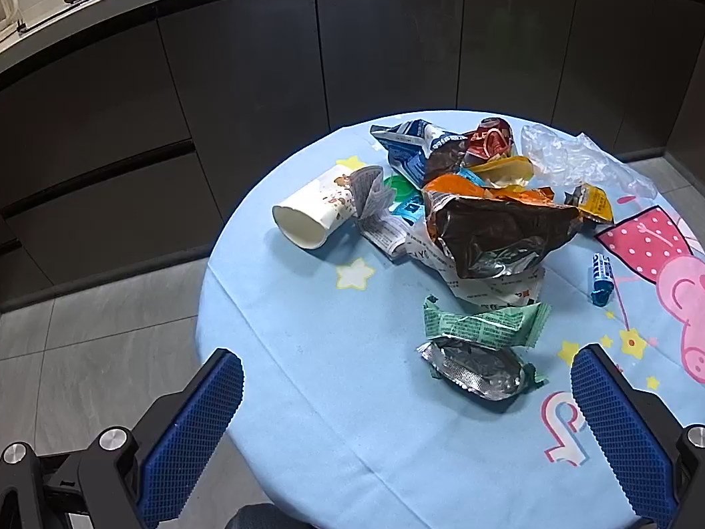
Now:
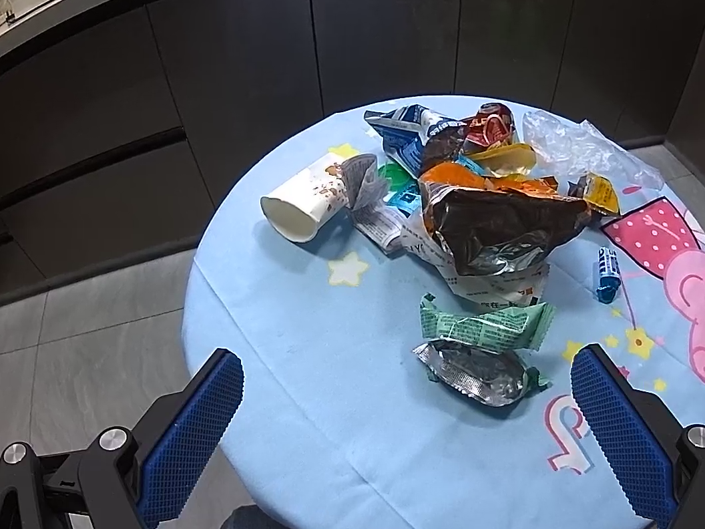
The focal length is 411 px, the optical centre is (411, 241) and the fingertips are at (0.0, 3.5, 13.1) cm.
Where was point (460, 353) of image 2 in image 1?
[461, 351]
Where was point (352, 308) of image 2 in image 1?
[358, 310]
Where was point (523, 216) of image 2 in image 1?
[521, 223]
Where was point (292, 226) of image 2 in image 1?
[302, 233]
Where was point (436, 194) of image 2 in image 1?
[438, 202]
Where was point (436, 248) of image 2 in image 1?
[438, 253]
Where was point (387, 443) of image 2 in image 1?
[392, 437]
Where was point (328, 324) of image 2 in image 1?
[335, 325]
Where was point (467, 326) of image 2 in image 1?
[467, 324]
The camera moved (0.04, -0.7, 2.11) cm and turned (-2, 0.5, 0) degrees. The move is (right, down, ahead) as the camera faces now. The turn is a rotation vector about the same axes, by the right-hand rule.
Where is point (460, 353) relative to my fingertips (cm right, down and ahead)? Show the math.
In image 1: (461, 351)
Lens distortion: small
With the camera's turn undone = (461, 351) rotated by (2, -0.5, 0) degrees = (457, 336)
Disparity in y = 336 - 353 = -17 px
Pixels from centre = 336 - 241 = 95 px
Depth = (focal length · move down - pixels from centre · move ahead) / disparity = (411 · (-0.7) - 95 · 2.11) / (-17) = (-287.7 - 200.45) / (-17) = -488.15 / (-17) = 28.7 cm
Right of the camera ≈ 3.5 cm
Down from the camera ≈ 8.1 cm
From the fingertips = (right, down, depth) - fingertips = (3.5, 8.1, 28.7) - (0.0, 3.5, 13.1) = (3.5, 4.6, 15.6) cm
Between the fingers? no
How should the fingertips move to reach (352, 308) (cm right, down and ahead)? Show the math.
In image 1: (358, 310)
Lens distortion: too large to triangulate
Depth ≈ 34.0 cm
Right of the camera = (x - centre x) · depth / focal length = (352 - 411) · 34.0 / 411 = -4.9 cm
Down from the camera = (y - centre y) · depth / focal length = (308 - 241) · 34.0 / 411 = 5.5 cm
From the fingertips = (right, down, depth) - fingertips = (-4.9, 5.5, 34.0) - (0.0, 3.5, 13.1) = (-4.9, 2.0, 20.9) cm
Between the fingers? no
